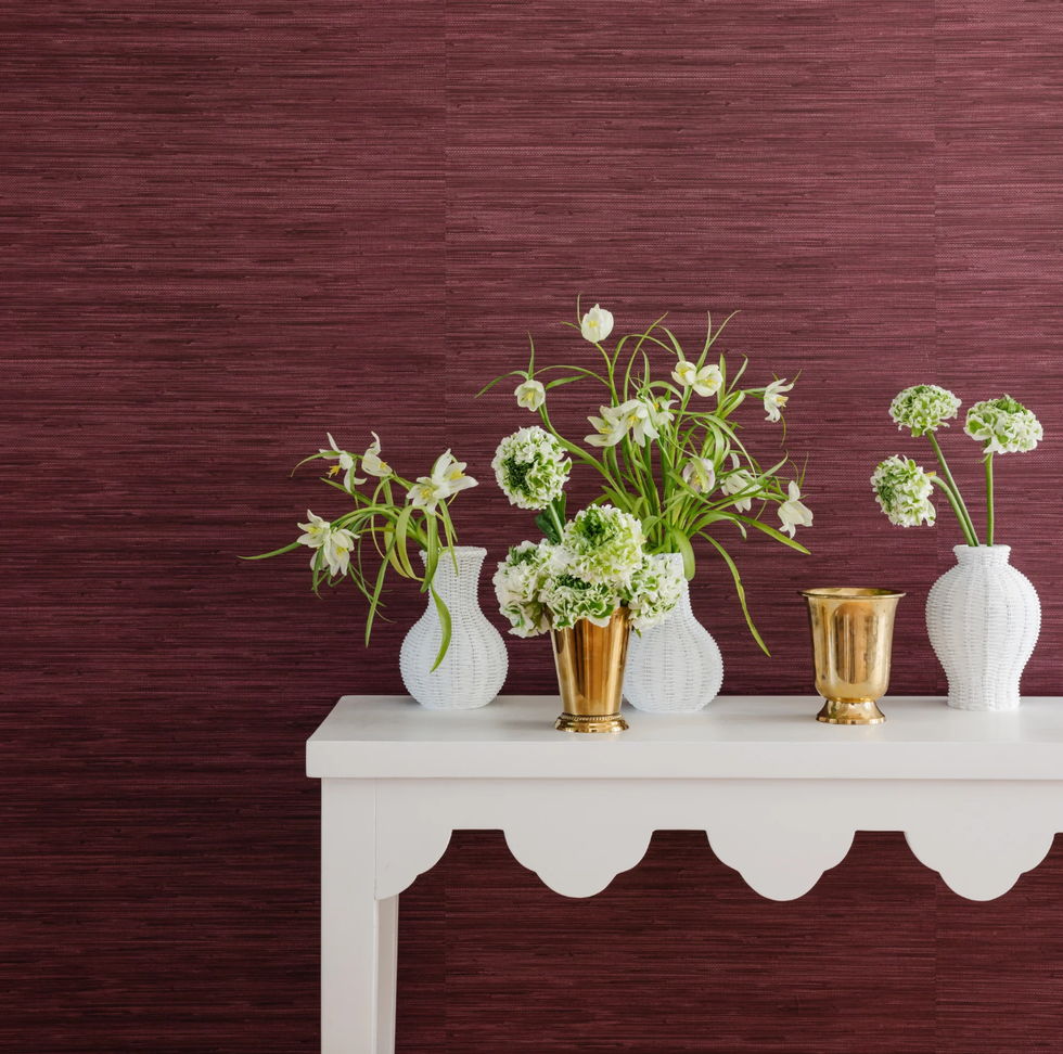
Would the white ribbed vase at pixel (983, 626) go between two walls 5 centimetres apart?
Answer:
No
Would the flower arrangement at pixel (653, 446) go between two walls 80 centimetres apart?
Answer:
Yes
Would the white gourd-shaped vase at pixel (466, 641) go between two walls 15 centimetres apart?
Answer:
Yes
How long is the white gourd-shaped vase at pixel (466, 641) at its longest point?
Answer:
18 centimetres
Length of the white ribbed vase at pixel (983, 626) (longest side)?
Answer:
17 centimetres
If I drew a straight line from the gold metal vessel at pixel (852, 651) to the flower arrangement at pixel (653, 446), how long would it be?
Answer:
36 centimetres
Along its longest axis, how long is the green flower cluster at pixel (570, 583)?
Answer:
18 centimetres
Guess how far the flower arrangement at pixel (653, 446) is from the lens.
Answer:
179 centimetres
